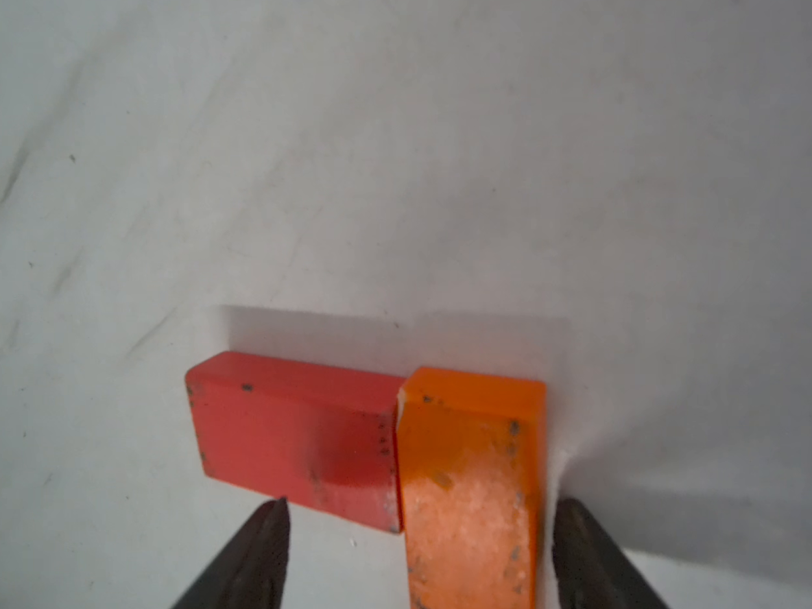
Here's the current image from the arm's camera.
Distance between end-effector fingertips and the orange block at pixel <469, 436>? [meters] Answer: 0.028 meters
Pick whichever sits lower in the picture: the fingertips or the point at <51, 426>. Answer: The fingertips
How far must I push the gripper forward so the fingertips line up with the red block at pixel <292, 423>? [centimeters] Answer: 1.3 centimeters
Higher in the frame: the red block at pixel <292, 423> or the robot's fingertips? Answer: The red block at pixel <292, 423>
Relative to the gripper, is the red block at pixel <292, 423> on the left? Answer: Yes
